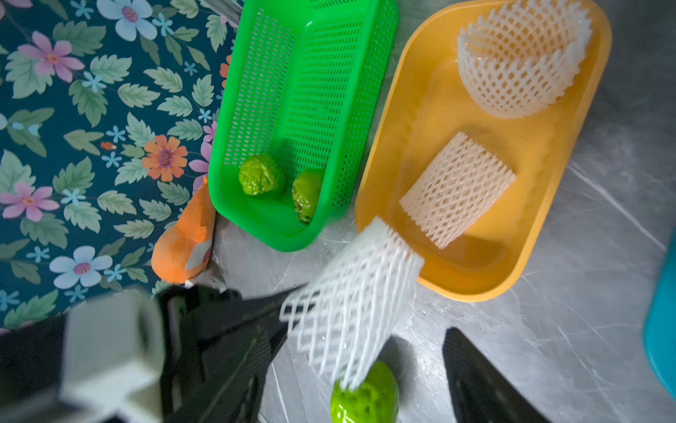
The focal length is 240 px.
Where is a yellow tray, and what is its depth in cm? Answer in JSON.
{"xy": [470, 270], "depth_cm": 25.0}
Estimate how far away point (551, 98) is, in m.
0.200
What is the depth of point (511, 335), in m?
0.233
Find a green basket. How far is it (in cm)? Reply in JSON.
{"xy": [311, 55], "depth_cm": 42.0}
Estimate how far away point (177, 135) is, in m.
0.595
